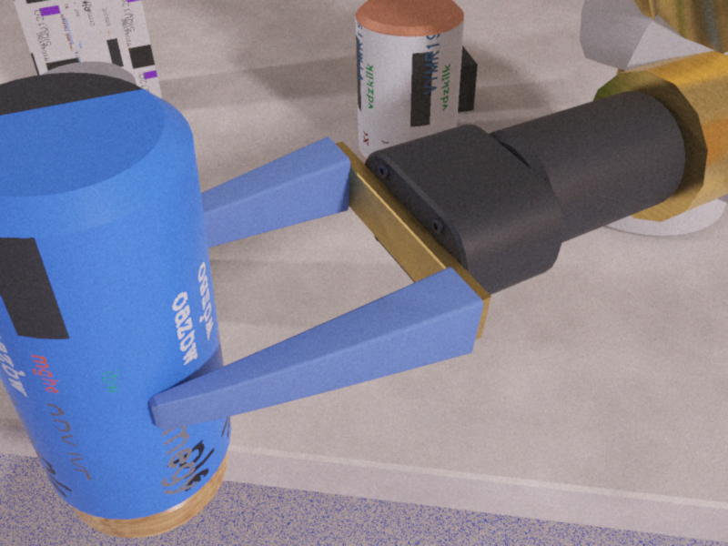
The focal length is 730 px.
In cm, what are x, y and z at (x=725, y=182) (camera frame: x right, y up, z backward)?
(14.7, 3.7, -29.6)

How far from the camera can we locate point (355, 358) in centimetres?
21.2

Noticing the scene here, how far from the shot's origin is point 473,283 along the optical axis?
230mm

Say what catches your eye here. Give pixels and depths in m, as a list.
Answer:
- can (407, 70): 0.484 m

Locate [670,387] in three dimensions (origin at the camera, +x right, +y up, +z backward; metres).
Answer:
(0.158, -0.059, -0.377)

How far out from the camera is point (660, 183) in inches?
11.17

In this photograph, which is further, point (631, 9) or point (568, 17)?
point (568, 17)

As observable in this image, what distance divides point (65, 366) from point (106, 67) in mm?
238

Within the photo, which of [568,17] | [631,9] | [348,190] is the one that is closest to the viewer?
[348,190]

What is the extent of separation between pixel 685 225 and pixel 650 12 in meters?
0.138

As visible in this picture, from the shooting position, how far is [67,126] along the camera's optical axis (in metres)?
0.170

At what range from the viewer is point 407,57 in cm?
47.9

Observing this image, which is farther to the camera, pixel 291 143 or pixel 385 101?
pixel 291 143

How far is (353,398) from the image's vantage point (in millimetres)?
375

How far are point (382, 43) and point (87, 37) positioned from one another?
0.843 feet

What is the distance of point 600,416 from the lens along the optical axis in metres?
0.363

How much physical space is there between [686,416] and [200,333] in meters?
0.266

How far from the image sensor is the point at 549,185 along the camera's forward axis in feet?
0.844
